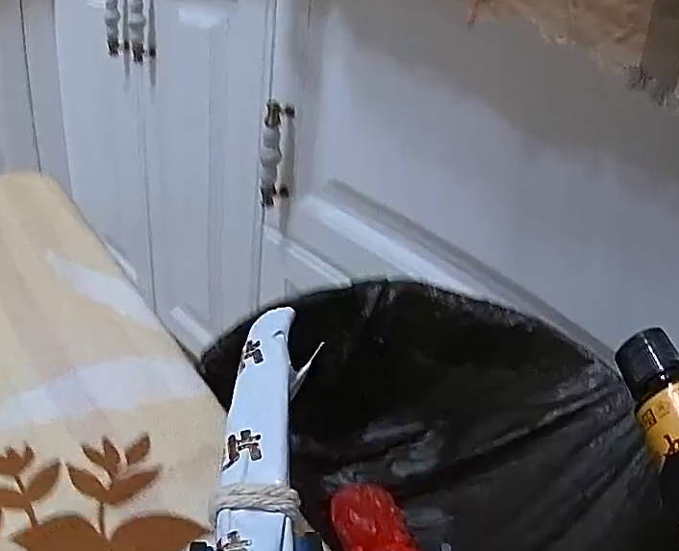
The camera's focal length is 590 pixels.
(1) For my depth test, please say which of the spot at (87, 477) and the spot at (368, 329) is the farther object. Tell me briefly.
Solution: the spot at (368, 329)
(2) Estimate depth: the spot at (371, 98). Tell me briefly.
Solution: Roughly 20in.
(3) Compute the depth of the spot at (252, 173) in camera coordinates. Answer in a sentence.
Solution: I'd estimate 26in.
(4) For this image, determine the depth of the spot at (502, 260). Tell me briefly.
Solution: 19in or so.
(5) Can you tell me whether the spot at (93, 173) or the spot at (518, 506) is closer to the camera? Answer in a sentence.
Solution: The spot at (518, 506) is nearer.
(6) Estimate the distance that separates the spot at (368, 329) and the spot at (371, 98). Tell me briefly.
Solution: Looks like 10in.
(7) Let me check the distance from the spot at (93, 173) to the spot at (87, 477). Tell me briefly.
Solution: 38in or so.
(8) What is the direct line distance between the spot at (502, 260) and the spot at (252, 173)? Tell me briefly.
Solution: Around 12in, point to point.
